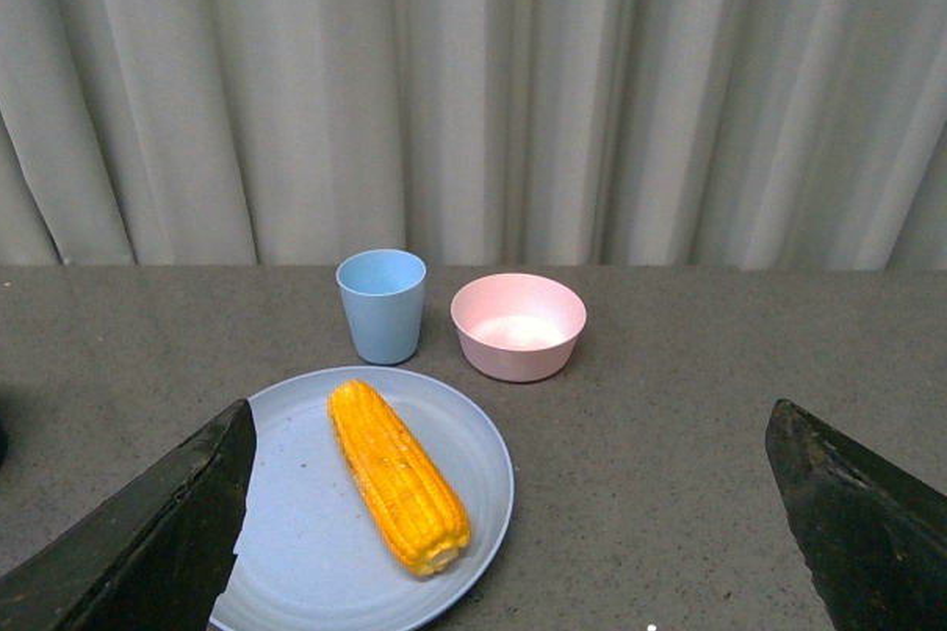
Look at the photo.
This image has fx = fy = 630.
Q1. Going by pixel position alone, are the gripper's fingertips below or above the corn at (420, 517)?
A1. Above

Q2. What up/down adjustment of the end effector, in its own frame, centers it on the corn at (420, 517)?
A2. Down 23.3 cm

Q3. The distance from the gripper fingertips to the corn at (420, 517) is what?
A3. About 28.7 cm

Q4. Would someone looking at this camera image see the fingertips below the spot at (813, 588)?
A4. No

